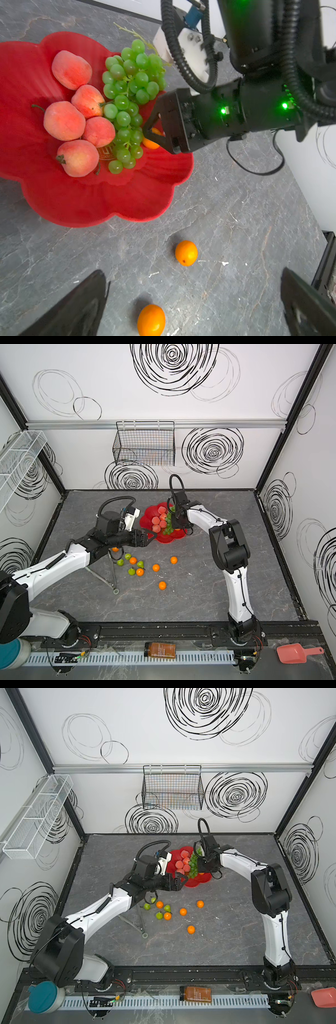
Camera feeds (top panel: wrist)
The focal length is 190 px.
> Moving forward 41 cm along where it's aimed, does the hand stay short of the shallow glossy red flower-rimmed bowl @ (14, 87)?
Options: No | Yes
No
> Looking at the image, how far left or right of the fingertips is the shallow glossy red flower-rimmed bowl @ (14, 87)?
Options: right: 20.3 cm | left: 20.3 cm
left: 20.3 cm
